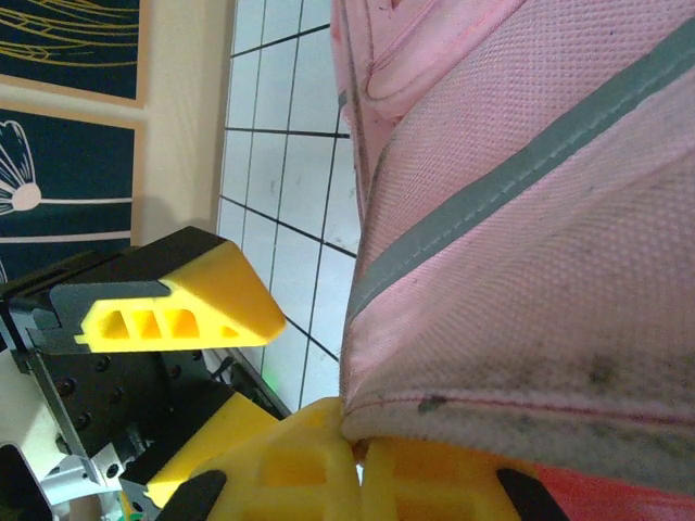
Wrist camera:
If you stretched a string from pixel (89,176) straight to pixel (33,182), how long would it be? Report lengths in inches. 2.8 in
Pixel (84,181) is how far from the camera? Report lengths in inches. 24.8 in
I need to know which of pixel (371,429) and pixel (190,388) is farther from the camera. pixel (190,388)
